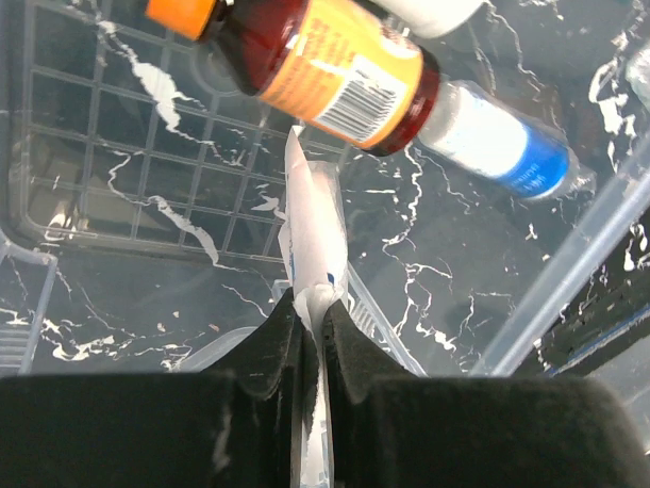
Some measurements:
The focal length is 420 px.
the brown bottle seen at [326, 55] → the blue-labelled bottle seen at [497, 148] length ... 103 millimeters
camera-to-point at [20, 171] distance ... 164 millimeters
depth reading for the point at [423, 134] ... 193 millimeters
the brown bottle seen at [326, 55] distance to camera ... 132 millimeters
